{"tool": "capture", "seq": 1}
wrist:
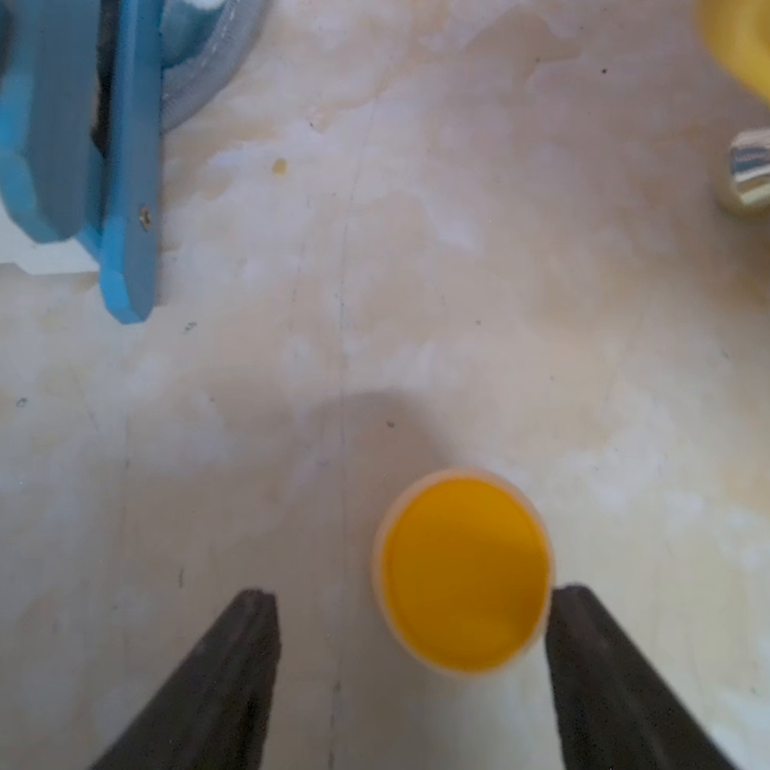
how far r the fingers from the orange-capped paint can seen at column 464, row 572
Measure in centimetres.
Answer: 1.3 centimeters.
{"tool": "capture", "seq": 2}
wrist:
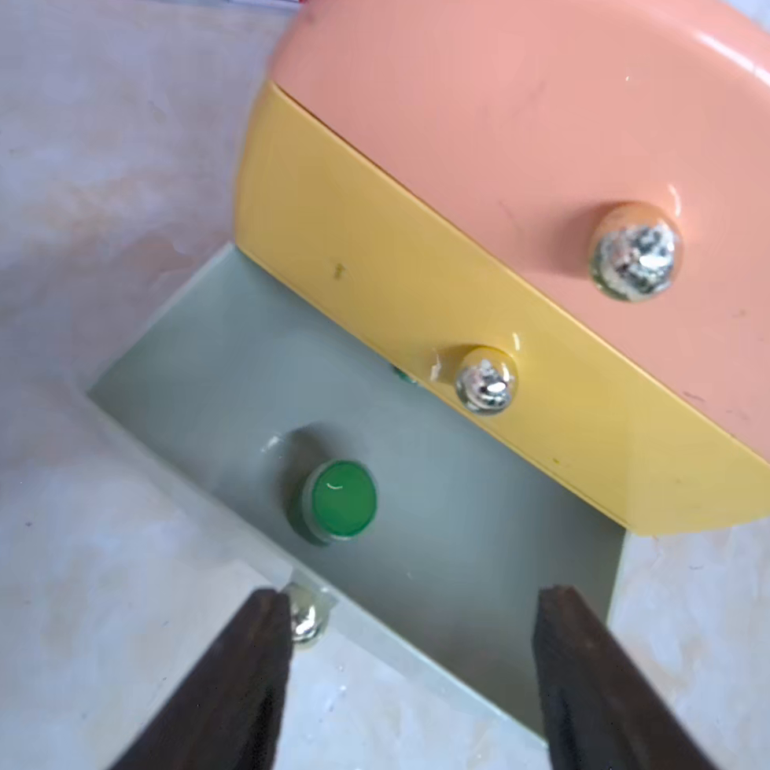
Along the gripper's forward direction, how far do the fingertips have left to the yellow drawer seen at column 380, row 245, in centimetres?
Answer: 9.9 centimeters.
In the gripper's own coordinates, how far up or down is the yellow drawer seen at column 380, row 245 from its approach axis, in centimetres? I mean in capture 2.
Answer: 3.1 centimeters up.
